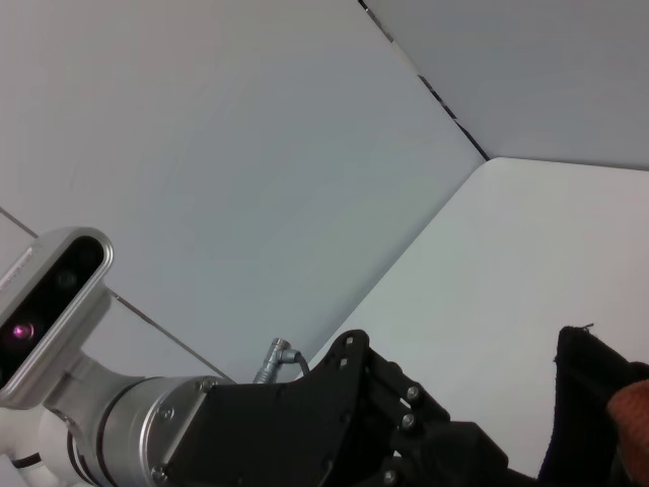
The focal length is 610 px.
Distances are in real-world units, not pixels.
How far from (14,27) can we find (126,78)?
101 mm

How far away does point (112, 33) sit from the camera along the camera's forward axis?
0.582 metres

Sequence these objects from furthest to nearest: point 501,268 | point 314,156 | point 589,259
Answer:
1. point 314,156
2. point 501,268
3. point 589,259

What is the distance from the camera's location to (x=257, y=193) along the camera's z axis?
673 mm

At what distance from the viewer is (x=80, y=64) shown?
57.7cm

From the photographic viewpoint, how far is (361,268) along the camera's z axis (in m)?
0.748

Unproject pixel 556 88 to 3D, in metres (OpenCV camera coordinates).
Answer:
(0.208, -0.145, 0.574)

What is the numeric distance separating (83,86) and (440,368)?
1.386 feet

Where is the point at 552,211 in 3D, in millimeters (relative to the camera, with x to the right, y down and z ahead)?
(218, -33, 610)

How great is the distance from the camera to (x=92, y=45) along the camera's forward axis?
0.578 metres

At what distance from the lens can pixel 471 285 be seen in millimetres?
615

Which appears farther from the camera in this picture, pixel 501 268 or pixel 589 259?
pixel 501 268

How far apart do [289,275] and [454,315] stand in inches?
8.07

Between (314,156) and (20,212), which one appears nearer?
(20,212)

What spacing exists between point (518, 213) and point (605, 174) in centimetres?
9.2

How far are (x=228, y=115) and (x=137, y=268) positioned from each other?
186 millimetres

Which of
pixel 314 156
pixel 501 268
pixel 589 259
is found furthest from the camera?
pixel 314 156

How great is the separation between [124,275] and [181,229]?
0.242ft

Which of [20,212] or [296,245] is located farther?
[296,245]

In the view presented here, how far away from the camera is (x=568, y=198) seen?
1.988ft

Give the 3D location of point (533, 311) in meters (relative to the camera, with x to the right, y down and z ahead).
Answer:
(0.173, 0.057, 0.526)

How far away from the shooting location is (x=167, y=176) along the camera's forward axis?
2.073 ft

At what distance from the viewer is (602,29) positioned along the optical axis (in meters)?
0.467
